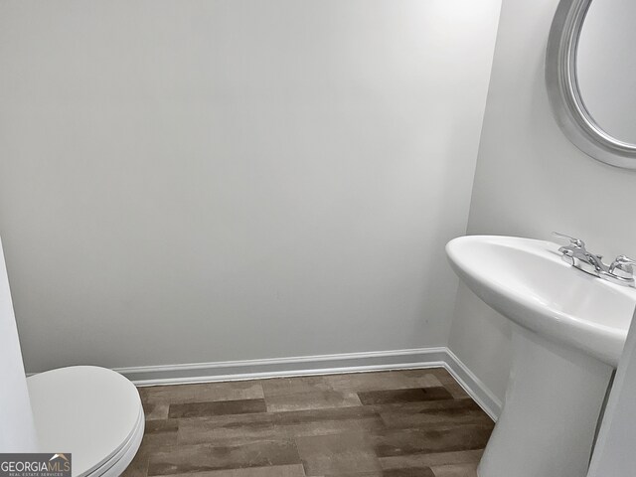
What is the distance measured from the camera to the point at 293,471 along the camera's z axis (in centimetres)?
171

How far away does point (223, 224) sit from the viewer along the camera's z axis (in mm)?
2010

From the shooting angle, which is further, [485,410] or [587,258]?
[485,410]

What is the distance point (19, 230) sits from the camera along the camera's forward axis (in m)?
1.86

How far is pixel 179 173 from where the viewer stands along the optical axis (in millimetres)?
1916

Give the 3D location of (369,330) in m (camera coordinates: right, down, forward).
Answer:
(0.24, 0.42, 2.29)

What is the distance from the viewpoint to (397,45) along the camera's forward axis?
1940 millimetres

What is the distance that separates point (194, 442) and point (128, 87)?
1313 mm

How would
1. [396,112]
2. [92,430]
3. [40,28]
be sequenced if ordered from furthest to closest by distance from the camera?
[396,112] > [40,28] > [92,430]

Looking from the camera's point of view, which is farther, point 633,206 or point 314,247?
point 314,247

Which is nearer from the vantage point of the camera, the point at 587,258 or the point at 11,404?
the point at 11,404

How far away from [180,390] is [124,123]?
1119 millimetres

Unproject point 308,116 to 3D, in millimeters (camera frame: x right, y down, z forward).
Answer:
(-37, -478, 1953)

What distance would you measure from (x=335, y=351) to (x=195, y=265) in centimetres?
75

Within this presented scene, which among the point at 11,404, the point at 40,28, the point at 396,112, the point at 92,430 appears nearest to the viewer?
the point at 11,404

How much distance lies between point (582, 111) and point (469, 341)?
1.10 m

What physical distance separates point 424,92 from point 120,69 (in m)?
1.16

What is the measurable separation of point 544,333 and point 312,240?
109 cm

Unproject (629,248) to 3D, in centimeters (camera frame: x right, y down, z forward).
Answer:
(91, 3, 146)

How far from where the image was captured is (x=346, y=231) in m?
2.13

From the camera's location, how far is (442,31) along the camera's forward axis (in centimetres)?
196

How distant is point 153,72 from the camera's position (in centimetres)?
179

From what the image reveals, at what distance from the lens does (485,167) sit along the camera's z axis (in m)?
2.09
